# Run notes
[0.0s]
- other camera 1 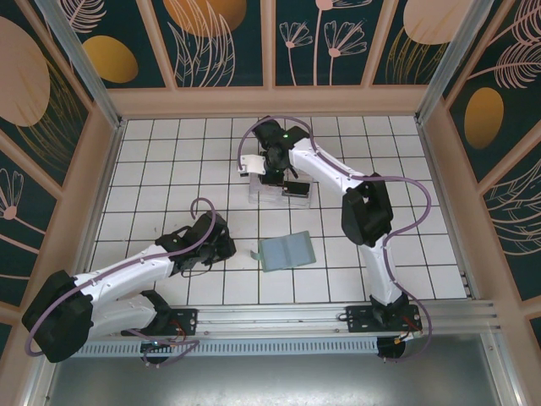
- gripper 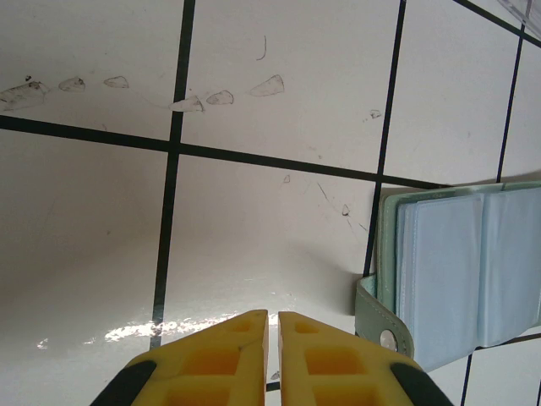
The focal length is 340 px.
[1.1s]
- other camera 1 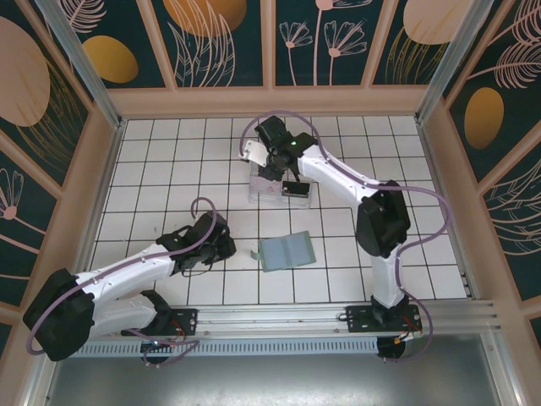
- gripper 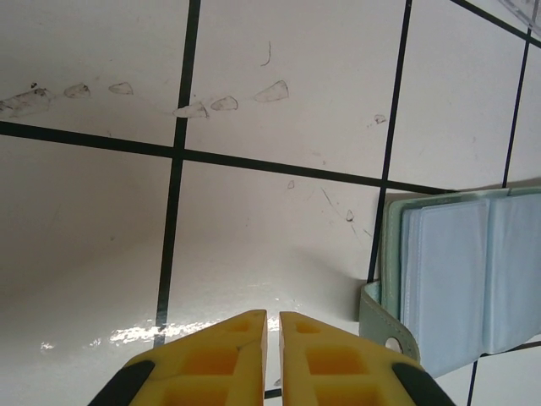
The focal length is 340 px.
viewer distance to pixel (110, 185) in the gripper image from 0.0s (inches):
4.4
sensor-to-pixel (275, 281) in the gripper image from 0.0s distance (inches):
5.7
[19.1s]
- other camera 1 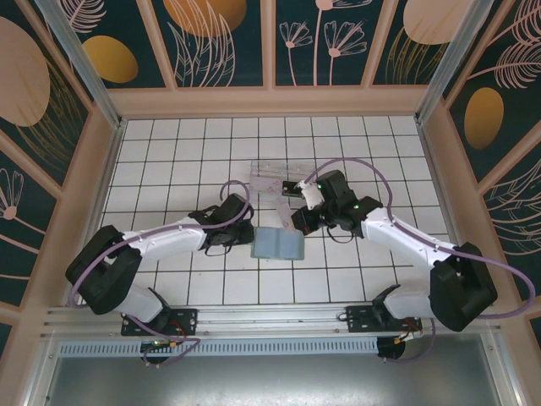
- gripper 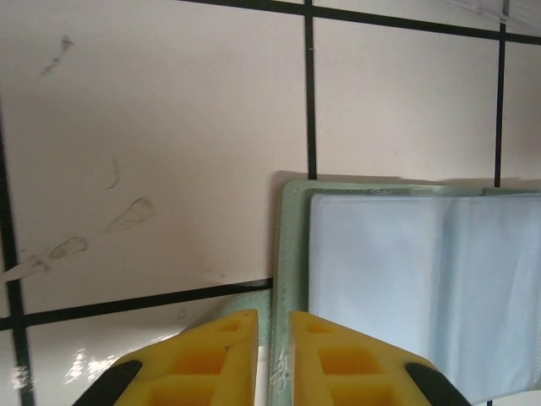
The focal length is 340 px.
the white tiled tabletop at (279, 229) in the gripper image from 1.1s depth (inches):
5.6
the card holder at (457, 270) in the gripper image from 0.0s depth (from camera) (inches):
7.3
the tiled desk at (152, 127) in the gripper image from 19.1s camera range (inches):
4.2
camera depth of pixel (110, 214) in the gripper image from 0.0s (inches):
4.5
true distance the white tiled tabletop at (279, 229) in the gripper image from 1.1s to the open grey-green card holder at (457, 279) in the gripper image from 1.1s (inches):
4.4
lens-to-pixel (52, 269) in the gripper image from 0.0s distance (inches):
4.2
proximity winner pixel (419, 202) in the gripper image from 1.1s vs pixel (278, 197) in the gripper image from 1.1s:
pixel (278, 197) in the gripper image from 1.1s
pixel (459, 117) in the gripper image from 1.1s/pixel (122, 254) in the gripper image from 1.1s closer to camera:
pixel (122, 254) in the gripper image from 1.1s
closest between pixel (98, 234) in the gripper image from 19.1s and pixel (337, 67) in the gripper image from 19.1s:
pixel (98, 234) in the gripper image from 19.1s
